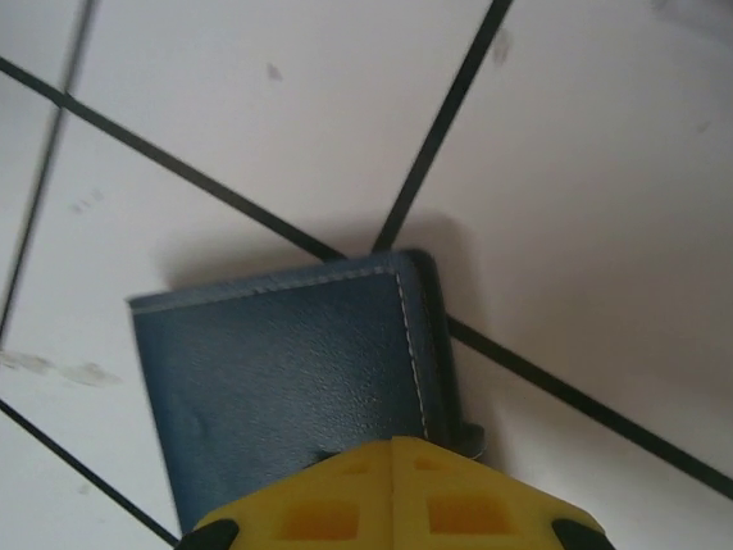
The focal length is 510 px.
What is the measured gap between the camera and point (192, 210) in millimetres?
132

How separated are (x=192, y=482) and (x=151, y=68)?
0.342ft

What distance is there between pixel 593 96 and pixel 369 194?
0.050 metres

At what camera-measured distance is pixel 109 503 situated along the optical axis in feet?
0.512

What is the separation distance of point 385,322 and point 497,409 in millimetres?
33

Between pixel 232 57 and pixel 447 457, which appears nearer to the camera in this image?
pixel 447 457

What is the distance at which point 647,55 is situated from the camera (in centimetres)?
9.3

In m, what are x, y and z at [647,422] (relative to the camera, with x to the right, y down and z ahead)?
(0.057, 0.030, 0.101)

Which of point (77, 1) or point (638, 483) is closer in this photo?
point (638, 483)

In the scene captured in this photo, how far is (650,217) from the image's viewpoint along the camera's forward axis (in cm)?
9.6

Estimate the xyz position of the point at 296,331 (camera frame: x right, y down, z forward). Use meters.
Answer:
(-0.015, 0.012, 0.109)

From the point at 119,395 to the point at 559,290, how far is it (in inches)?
4.92

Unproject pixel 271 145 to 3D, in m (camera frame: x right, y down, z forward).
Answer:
(-0.023, -0.031, 0.121)

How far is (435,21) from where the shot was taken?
0.105 m

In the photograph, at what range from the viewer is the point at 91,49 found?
136 mm

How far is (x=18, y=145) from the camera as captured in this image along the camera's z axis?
149 mm

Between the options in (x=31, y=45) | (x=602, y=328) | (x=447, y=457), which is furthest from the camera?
(x=31, y=45)

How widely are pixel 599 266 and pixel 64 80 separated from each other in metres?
0.145

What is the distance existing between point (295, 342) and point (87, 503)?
0.105m

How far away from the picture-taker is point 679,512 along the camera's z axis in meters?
0.101

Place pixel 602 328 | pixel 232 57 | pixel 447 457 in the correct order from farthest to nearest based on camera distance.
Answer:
pixel 232 57, pixel 602 328, pixel 447 457

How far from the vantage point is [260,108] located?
0.397 ft

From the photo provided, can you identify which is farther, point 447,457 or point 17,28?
point 17,28
